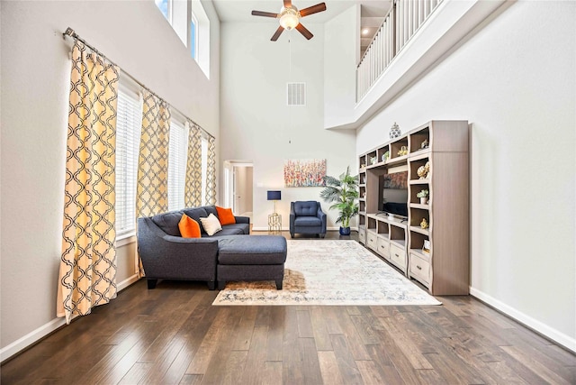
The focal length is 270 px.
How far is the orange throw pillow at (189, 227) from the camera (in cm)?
346.9
